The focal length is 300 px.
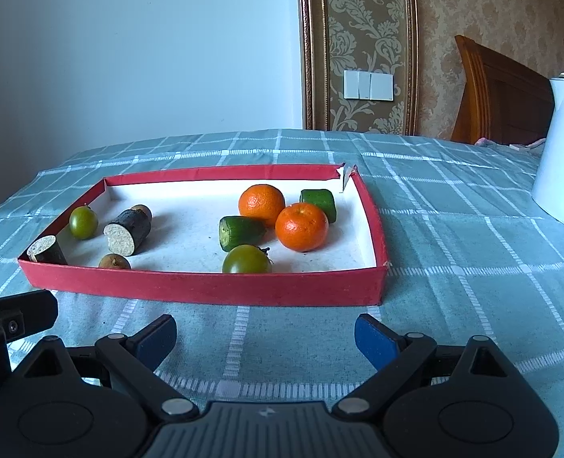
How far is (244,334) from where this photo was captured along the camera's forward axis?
0.181 meters

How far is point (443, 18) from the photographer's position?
0.782m

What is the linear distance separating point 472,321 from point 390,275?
0.077m

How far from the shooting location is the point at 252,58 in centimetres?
78.3

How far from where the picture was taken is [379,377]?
0.065m

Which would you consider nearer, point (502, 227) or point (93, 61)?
point (502, 227)

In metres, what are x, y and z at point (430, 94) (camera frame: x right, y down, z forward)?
(0.548, -0.500, 0.926)

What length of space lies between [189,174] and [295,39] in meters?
0.643

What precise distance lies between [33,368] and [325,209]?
0.820 feet

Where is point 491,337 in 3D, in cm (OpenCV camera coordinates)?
(15.0, 7.3, 16.3)

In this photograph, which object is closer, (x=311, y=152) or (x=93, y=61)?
(x=311, y=152)

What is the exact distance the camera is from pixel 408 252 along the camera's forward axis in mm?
252

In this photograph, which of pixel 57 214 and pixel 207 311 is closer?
pixel 207 311

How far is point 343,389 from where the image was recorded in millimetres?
144

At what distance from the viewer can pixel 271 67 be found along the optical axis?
0.807 meters

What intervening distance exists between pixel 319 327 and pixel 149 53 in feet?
2.861

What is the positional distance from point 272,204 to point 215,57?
2.329 ft

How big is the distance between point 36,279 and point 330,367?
25.7 centimetres

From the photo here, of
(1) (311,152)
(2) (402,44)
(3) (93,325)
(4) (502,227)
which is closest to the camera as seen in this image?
(3) (93,325)

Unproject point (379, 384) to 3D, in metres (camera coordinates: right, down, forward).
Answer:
(0.024, 0.037, 0.062)

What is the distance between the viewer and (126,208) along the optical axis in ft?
1.090

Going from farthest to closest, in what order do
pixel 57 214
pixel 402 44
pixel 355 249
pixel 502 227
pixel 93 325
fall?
pixel 402 44
pixel 57 214
pixel 502 227
pixel 355 249
pixel 93 325

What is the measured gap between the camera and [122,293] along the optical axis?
20.1 cm
